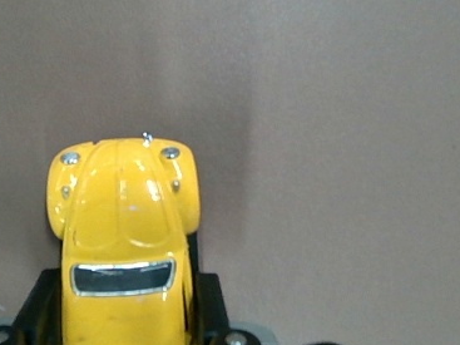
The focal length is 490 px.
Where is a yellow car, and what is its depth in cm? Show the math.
Position in the image: (124, 201)
Edge pixels: (61, 280), (192, 277)
Apparent size = √((192 − 61)² + (280 − 277)²) = 131 px
True size ≈ 3.7 cm
Distance from the camera = focal length × true size ÷ apparent size = 490 × 3.7 ÷ 131 = 13.8 cm
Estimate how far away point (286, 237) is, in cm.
17.0
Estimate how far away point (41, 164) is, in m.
0.166
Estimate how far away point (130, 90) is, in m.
0.167
